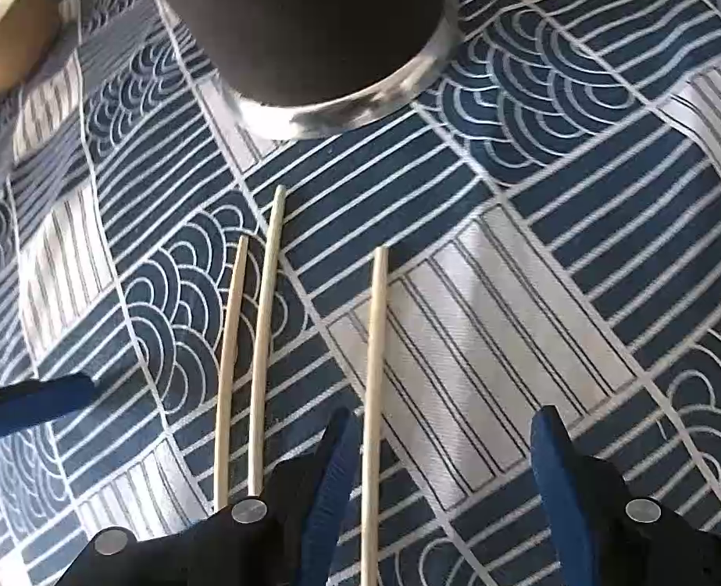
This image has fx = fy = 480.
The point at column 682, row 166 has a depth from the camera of 0.14 meters.
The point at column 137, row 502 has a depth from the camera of 0.17 meters.
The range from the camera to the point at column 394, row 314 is 0.16 meters.
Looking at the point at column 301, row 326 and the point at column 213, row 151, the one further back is the point at column 213, row 151.
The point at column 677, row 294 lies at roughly 0.13 meters from the camera.
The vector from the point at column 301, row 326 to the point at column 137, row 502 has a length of 0.10 meters.
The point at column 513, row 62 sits 0.17 meters from the camera.
